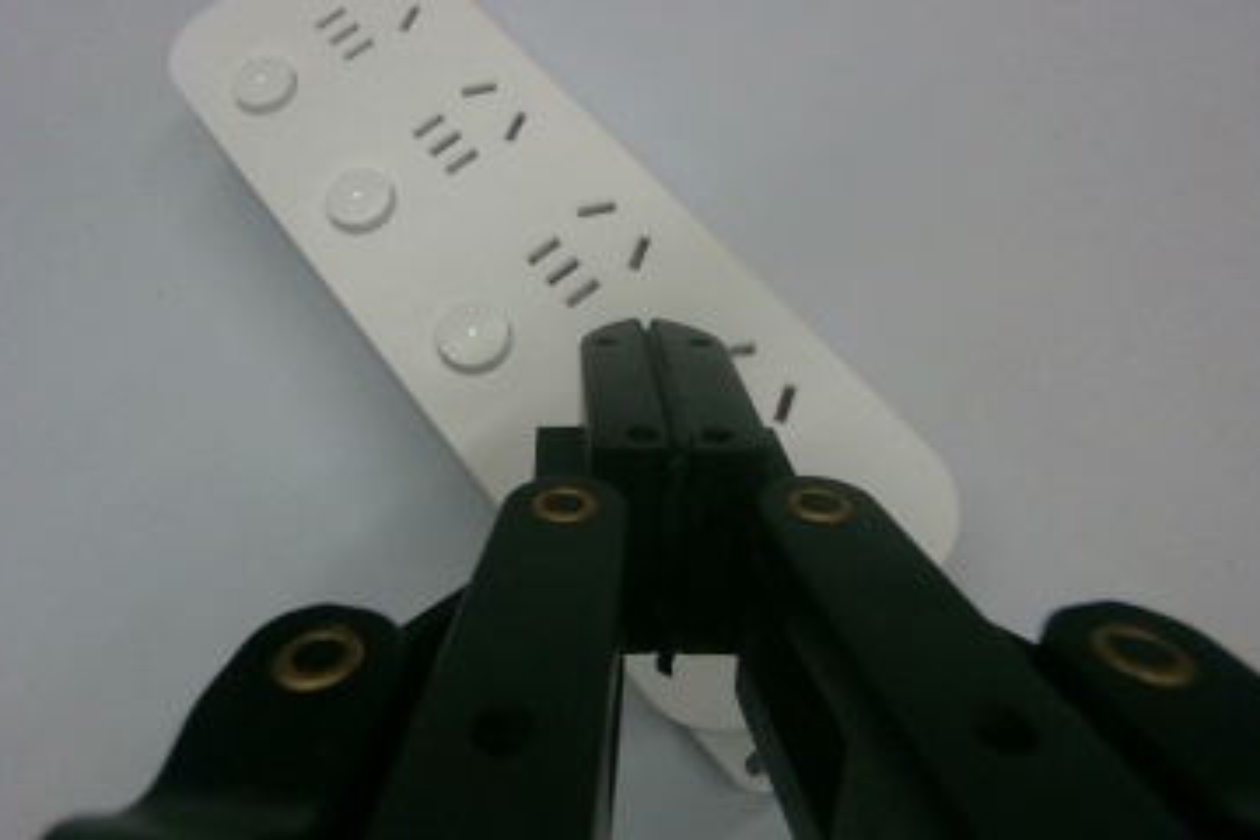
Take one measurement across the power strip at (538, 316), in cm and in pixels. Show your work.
True span: about 6.7 cm
Edge pixels: (436, 421), (664, 189)
Span in pixels = sqrt((664 - 436)^2 + (421 - 189)^2) = 325 px
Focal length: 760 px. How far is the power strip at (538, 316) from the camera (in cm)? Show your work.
Depth = focal length * true span / span in pixels = 760 * 6.7 / 325 = 15.7 cm
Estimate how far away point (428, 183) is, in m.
0.163
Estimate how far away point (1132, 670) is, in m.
0.059
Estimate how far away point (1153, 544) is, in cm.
15.7
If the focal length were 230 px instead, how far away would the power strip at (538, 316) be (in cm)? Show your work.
Depth = focal length * true span / span in pixels = 230 * 6.7 / 325 = 4.7 cm
